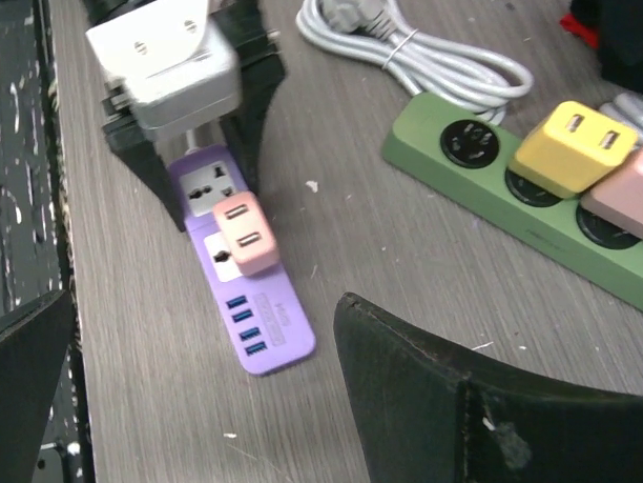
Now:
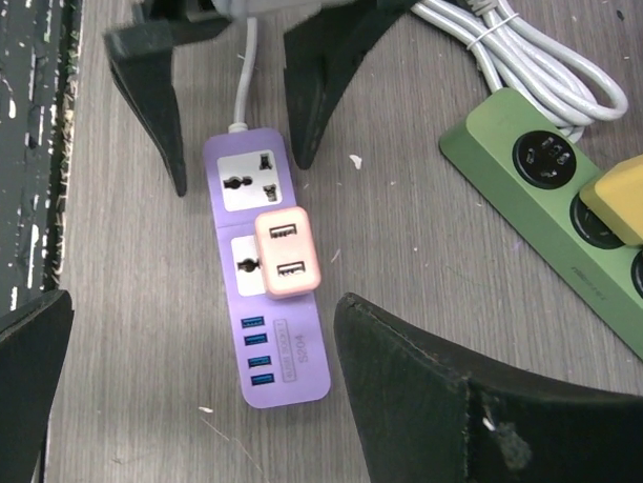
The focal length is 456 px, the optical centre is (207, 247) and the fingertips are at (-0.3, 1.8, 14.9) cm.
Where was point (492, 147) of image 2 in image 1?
[421, 145]
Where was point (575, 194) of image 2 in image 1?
[505, 166]
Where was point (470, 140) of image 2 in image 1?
[401, 144]
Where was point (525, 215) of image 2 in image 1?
[471, 195]
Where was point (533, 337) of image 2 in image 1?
[513, 302]
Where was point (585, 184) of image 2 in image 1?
[511, 156]
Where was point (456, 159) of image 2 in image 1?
[399, 162]
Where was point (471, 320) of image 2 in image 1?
[451, 300]
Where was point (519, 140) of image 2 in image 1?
[443, 133]
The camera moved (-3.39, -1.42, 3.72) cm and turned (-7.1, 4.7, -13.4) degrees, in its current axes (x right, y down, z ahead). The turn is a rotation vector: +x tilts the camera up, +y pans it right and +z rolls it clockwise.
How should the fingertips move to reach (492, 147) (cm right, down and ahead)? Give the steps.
In image 1: (421, 145)
Lens distortion: small
Corrected for the turn = (421, 145) rotated by (7.1, -4.7, 13.4) degrees = (406, 138)
Shift in x = 406 − 492 = -86 px
Pixels from centre = 406 − 207 = 199 px
Depth = (focal length × move right − pixels from centre × move ahead) / shift = (456 × (-3.39) − 199 × 3.72) / (-86) = (-1545.84 − 740.28) / (-86) = -2286.12 / (-86) = 26.6 cm
Right of the camera ≈ 16.8 cm
Down from the camera ≈ -5.9 cm
Offset = (right, down, depth) − fingertips = (16.8, -5.9, 26.6) − (-0.3, 1.8, 14.9) = (17.1, -7.7, 11.7) cm
Between the fingers? no
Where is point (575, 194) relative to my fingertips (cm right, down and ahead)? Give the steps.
In image 1: (505, 166)
Lens distortion: small
Corrected for the turn = (505, 166) rotated by (7.1, -4.7, 13.4) degrees = (476, 178)
Shift in x = 476 − 575 = -99 px
Pixels from centre = 476 − 207 = 269 px
Depth = (focal length × move right − pixels from centre × move ahead) / shift = (456 × (-3.39) − 269 × 3.72) / (-99) = (-1545.84 − 1000.68) / (-99) = -2546.52 / (-99) = 25.7 cm
Right of the camera ≈ 21.0 cm
Down from the camera ≈ -3.1 cm
Offset = (right, down, depth) − fingertips = (21.0, -3.1, 25.7) − (-0.3, 1.8, 14.9) = (21.3, -4.9, 10.8) cm
Between the fingers? no
